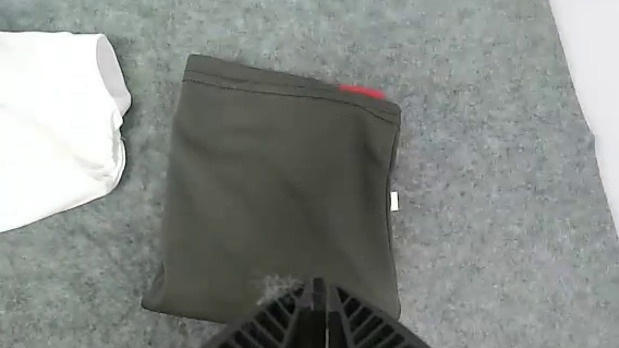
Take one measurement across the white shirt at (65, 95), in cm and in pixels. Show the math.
True size ≈ 11.9 cm
Edge pixels: (65, 32), (65, 210)
Size in the image = 210 − 32 = 178 px
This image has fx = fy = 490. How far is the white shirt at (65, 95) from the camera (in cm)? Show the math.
Depth = focal length × true size ÷ size in the image = 490 × 11.9 ÷ 178 = 32.8 cm
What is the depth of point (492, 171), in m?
0.433
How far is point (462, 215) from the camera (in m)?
0.412
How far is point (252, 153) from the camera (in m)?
0.314
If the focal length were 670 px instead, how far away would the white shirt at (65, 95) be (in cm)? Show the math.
Depth = focal length × true size ÷ size in the image = 670 × 11.9 ÷ 178 = 44.8 cm
